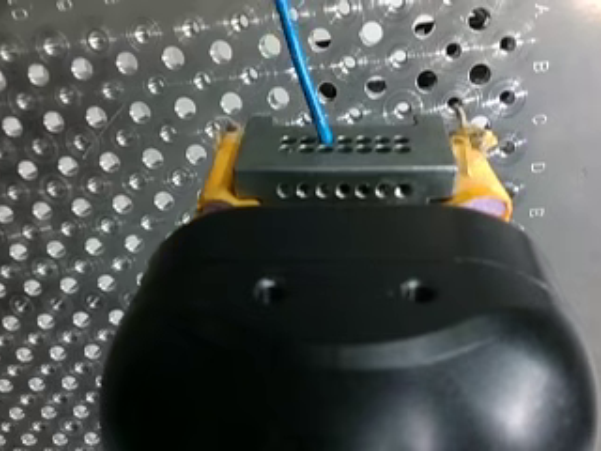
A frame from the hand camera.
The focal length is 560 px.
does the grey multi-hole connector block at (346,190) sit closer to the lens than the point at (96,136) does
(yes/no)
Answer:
Yes
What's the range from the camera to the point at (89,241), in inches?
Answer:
11.1 in or so.
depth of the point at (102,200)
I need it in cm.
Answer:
About 27.2 cm.
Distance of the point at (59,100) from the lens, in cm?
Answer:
25.3 cm, roughly.
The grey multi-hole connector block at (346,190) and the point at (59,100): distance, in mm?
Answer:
Approximately 179 mm.
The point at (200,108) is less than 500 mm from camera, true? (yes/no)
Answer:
Yes
